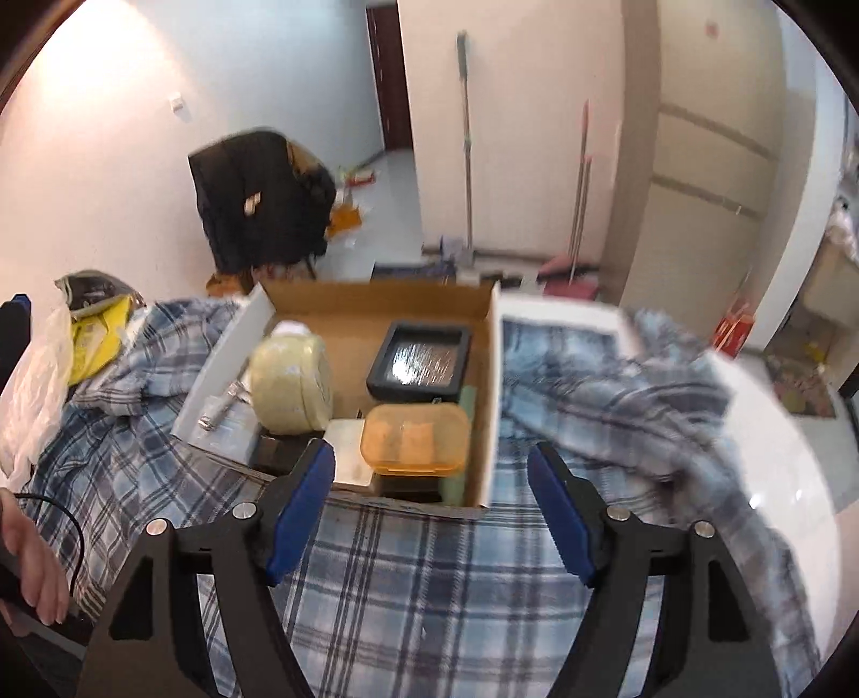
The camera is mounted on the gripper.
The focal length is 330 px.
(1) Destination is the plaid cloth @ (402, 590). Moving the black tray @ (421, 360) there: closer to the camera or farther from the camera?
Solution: Closer
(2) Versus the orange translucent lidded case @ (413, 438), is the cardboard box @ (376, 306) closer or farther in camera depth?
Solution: Farther
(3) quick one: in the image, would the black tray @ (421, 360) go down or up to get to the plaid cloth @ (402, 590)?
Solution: Down
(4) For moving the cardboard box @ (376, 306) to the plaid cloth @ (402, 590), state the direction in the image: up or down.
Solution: Down
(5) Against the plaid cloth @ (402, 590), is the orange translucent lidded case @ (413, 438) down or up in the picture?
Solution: Up
